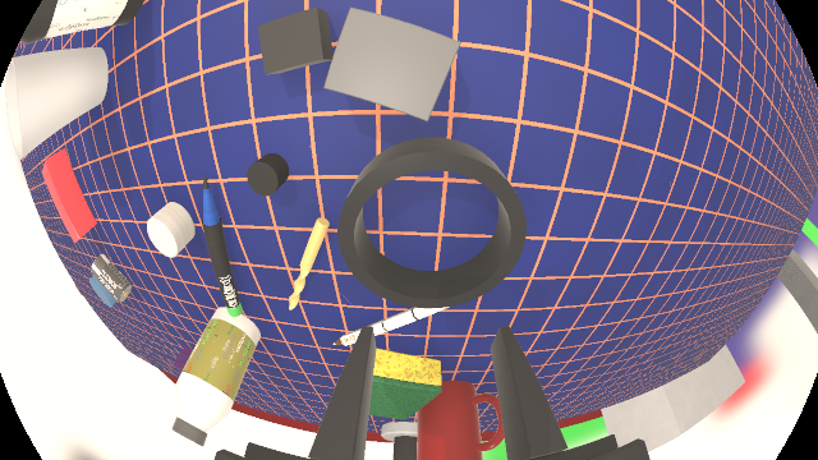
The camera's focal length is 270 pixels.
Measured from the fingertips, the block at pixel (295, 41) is 133mm away.
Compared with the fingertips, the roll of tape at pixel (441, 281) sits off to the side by 8mm to the right.
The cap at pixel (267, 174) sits 120mm from the camera.
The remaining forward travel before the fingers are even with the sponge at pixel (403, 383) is 38mm.
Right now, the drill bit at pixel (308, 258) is 96mm from the gripper tips.
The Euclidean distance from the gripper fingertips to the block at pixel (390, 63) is 104mm.
